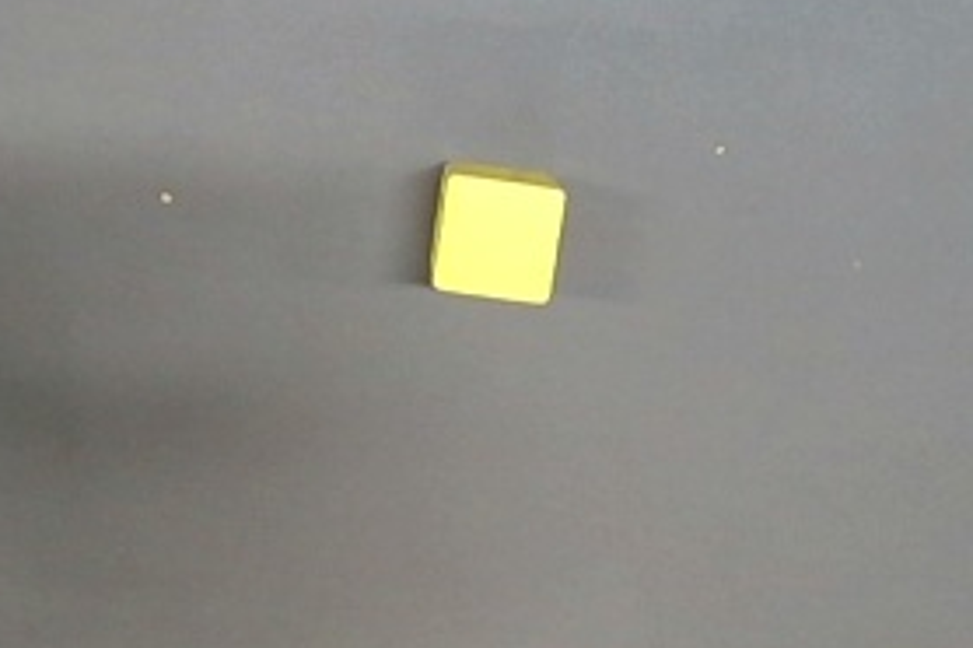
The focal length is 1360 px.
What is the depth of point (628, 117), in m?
0.602
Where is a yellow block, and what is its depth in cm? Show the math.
Pixel: (495, 243)
Endpoints: (489, 294), (507, 169)
Span in pixels = √((507 - 489)² + (294 - 169)²) = 126 px
Real span ≈ 5.3 cm
Distance from the camera = focal length · real span / span in pixels = 1360 · 5.3 / 126 = 57.2 cm
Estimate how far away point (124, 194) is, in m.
0.617
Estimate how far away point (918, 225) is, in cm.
60.8
